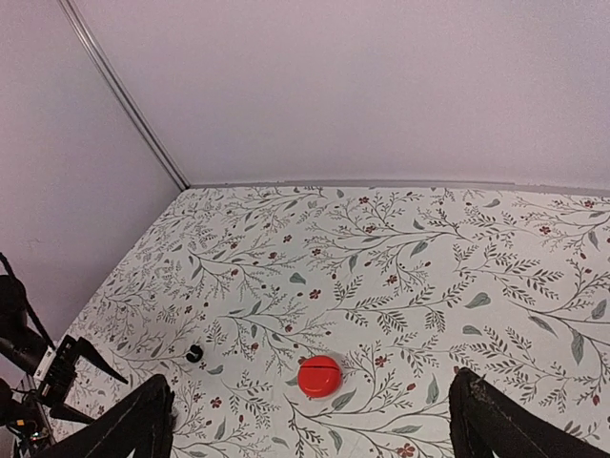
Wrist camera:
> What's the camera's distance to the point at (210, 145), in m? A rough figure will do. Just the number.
0.77
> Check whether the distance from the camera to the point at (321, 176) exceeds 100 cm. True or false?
false
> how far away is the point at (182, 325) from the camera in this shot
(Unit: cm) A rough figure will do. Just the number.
50
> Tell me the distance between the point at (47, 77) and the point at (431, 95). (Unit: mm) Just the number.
898
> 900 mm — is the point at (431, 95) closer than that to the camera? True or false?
true
